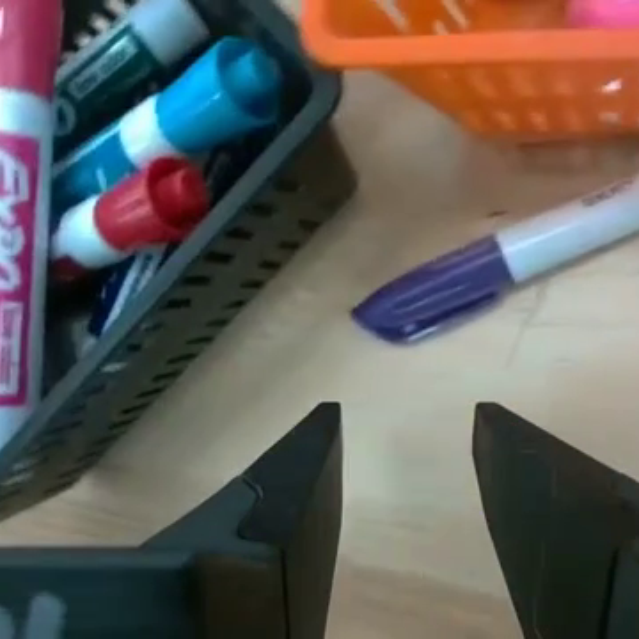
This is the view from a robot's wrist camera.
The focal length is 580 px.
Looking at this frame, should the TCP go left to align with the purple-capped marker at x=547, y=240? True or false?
False
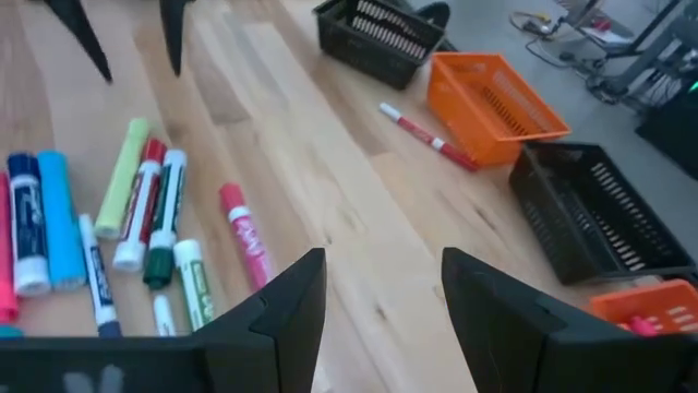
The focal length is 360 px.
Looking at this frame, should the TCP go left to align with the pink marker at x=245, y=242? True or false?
True
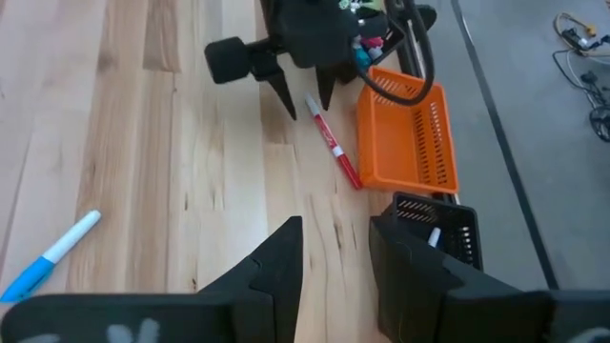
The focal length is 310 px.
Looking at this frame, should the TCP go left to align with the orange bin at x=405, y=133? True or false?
False
